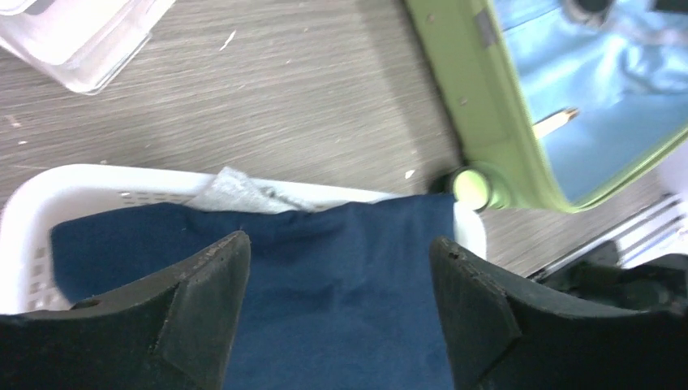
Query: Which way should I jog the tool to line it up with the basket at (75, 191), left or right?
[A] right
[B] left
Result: B
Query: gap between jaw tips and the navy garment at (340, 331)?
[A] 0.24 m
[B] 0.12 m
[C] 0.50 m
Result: B
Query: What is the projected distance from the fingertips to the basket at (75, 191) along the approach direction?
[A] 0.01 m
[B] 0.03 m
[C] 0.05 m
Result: C
